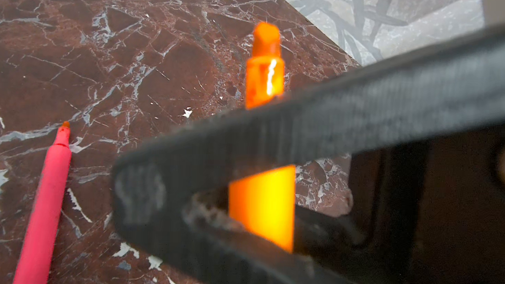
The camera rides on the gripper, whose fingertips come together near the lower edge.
1. Guess how far the pink pen at (29, 283) is from the lens. Report lengths in centimetres. Number only.
13.6
2. What planar nudge makes the fingers point straight at the pink pen at (29, 283)? Report lengths in centimetres. Number only. Use signs: + is right and up.
[-13.2, -4.4]
